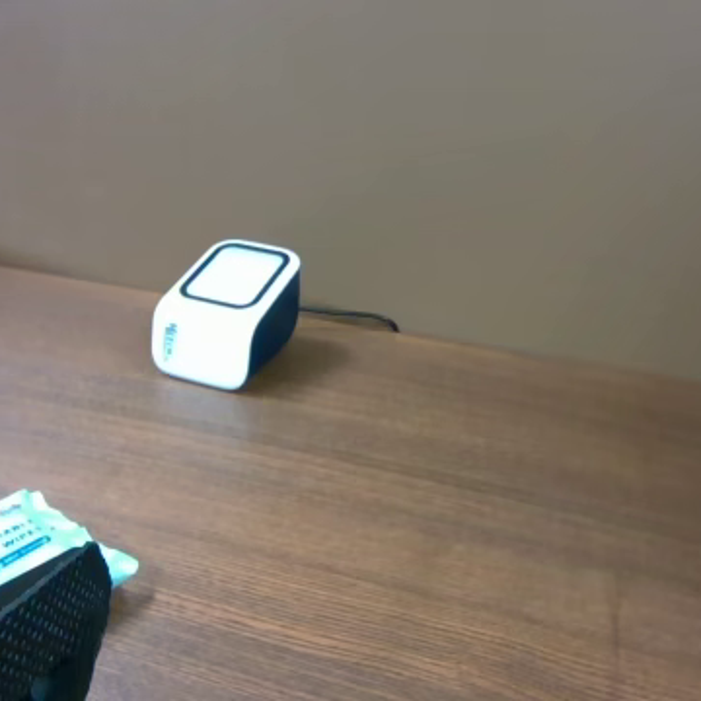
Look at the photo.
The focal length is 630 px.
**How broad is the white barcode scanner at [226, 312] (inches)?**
4 inches

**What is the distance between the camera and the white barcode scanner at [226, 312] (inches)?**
19 inches

